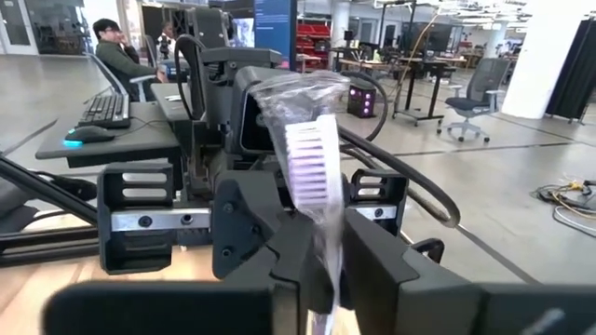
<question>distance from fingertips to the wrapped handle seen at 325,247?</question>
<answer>About 1 cm straight-line.</answer>
